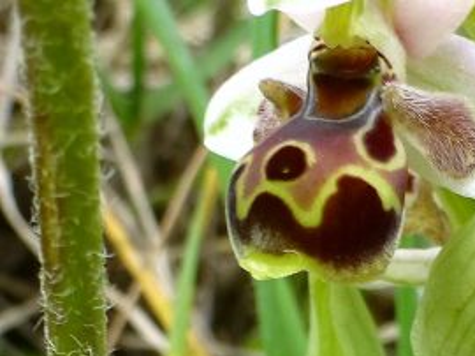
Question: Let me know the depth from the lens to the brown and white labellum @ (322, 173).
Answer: 0.109m

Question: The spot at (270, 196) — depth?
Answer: 0.109m

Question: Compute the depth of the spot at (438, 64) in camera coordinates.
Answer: 0.119m

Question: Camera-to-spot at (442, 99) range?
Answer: 0.116m

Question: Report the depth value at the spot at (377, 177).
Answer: 0.109m

